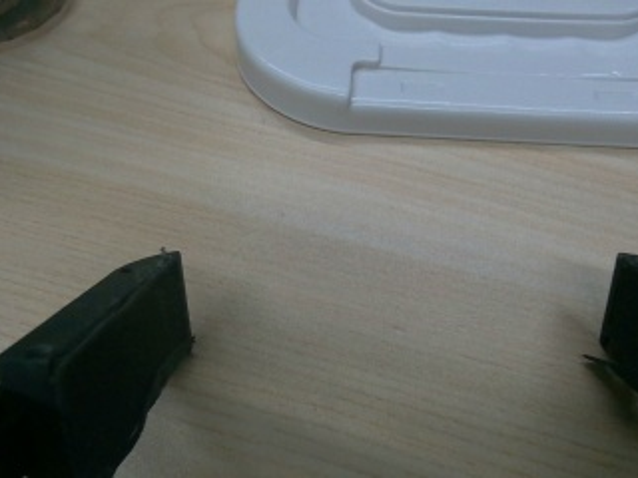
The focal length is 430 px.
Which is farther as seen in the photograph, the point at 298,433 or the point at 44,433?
the point at 298,433

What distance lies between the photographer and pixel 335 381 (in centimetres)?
9.3

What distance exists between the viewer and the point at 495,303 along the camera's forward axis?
9.7cm

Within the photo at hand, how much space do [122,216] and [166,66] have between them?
5.5 centimetres

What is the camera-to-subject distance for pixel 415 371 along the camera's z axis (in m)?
0.092

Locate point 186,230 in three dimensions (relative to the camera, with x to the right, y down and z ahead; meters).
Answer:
(-0.033, -0.002, 0.113)

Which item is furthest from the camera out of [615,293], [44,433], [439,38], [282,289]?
[439,38]

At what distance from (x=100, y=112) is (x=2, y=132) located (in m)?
0.028

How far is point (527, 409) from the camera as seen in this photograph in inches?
3.40

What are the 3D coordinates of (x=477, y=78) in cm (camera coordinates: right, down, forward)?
(4.4, -4.5, 11.7)

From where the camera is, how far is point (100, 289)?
68mm

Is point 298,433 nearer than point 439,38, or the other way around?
point 298,433

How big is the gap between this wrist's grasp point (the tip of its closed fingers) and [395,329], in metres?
0.020

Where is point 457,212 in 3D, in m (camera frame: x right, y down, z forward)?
(0.036, -0.007, 0.109)

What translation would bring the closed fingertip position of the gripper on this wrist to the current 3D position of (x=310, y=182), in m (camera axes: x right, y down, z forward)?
(-0.021, -0.022, 0.006)

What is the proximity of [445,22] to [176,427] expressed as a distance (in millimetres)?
130

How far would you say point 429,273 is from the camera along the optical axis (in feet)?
0.335

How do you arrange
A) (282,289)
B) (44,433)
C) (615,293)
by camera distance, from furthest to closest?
1. (282,289)
2. (615,293)
3. (44,433)

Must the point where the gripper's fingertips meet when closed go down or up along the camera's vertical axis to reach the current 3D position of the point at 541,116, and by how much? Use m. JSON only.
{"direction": "up", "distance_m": 0.039}

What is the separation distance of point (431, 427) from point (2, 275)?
10.6 centimetres

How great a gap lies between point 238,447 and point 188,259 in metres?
0.045

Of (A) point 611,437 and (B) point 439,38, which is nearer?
(A) point 611,437

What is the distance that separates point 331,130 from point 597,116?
0.071 metres

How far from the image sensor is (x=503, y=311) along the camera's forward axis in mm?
96

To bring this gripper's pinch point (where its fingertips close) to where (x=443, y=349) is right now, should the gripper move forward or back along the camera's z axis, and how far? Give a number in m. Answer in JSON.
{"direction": "back", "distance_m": 0.018}

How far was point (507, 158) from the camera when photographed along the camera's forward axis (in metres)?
0.116

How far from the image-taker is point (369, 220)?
110 mm
